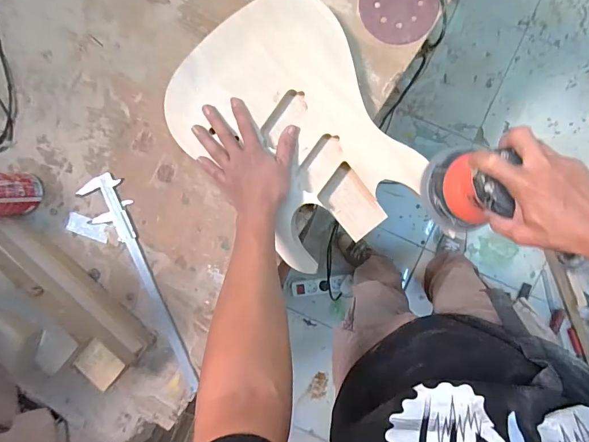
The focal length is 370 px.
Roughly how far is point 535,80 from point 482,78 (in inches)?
6.60

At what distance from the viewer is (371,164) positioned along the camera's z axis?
52.6 centimetres

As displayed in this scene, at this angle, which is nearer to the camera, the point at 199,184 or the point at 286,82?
the point at 286,82

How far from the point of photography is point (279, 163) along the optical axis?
50.8cm

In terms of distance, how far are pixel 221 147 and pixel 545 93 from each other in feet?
3.723

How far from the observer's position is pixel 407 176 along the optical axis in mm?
518

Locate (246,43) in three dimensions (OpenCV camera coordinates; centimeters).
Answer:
(-6.7, -25.9, 53.0)

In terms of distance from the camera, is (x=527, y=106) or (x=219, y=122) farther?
(x=527, y=106)

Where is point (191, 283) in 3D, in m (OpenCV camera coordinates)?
(-0.168, 0.103, 0.635)

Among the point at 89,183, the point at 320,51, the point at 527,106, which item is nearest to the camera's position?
the point at 320,51

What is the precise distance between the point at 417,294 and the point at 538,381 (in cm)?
94.7

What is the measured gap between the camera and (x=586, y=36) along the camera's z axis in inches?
42.11

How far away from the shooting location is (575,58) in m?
1.087

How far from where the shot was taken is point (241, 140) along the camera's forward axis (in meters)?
0.546

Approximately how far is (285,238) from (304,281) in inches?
30.31

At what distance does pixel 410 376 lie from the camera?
0.406m

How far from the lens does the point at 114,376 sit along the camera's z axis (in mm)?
569

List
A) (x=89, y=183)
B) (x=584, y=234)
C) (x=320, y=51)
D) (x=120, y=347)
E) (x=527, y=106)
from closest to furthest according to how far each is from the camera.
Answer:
(x=584, y=234) → (x=320, y=51) → (x=120, y=347) → (x=89, y=183) → (x=527, y=106)

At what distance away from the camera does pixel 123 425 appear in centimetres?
66.6

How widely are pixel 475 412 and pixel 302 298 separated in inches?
40.88

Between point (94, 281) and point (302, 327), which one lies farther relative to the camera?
point (302, 327)

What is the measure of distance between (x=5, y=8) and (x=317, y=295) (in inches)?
41.71

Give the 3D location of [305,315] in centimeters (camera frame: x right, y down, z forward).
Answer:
(4.6, 33.5, 132.1)
